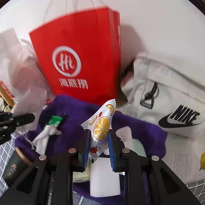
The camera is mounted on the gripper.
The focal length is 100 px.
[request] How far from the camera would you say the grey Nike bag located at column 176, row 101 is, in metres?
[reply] 0.175 m
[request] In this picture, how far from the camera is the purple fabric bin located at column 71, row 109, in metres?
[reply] 0.297 m
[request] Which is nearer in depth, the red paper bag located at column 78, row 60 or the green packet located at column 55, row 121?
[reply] the red paper bag
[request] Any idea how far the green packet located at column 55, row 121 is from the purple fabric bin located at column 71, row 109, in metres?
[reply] 0.067 m
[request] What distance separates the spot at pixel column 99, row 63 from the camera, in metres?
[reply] 0.198 m
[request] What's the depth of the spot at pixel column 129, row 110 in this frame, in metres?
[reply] 0.271 m
